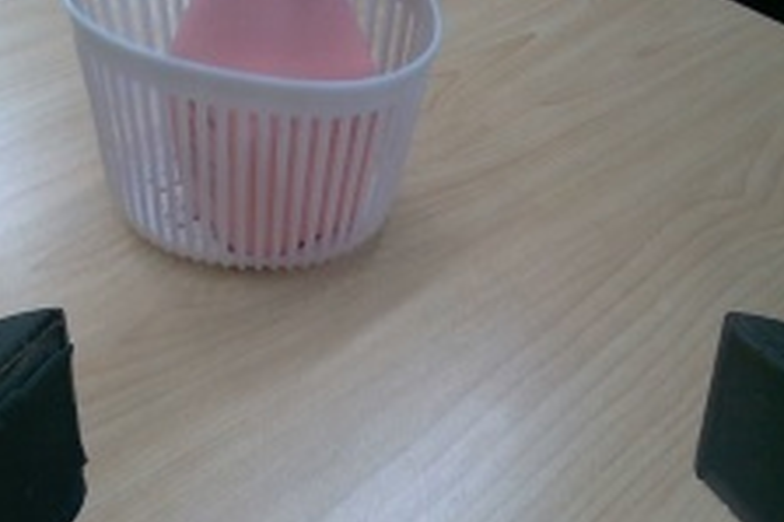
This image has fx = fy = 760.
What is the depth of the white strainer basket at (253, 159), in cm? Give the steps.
Actual size ≈ 11.8 cm
Edge pixels: (92, 105), (418, 105)
Apparent size = 418 - 92 = 326 px
Depth = focal length * actual size / apparent size = 760 * 11.8 / 326 = 27.5 cm
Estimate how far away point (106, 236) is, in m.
0.325
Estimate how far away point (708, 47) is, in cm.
46.3
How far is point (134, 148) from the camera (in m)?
0.278
